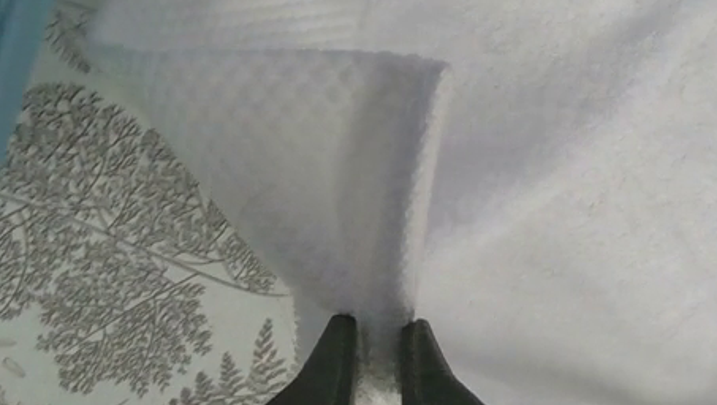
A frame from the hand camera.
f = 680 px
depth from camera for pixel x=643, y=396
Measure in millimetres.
416
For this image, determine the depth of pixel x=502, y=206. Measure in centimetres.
30.9
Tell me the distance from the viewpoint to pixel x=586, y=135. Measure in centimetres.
32.4
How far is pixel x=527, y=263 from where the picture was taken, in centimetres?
32.9
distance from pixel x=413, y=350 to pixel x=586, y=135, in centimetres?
23.6
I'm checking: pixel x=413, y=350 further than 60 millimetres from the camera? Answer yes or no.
yes
